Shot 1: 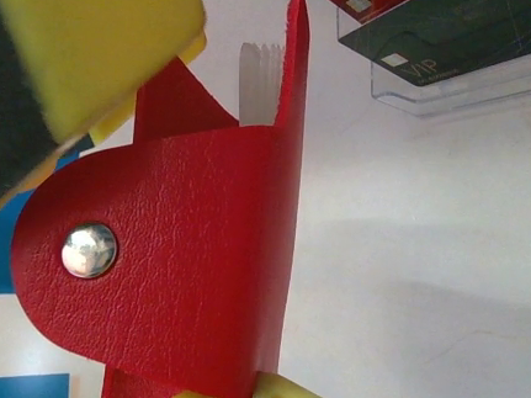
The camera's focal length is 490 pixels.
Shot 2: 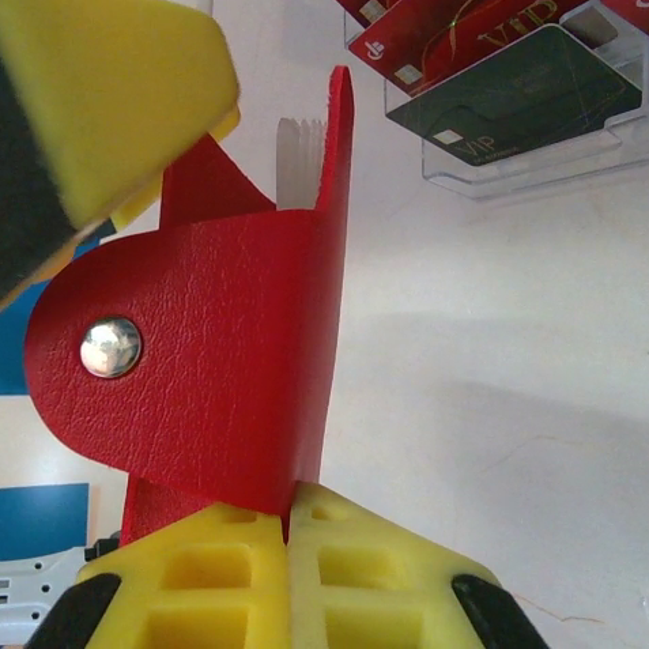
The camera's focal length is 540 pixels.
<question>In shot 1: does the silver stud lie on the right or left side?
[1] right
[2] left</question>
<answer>[2]</answer>
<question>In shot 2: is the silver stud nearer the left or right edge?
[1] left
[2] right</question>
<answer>[1]</answer>
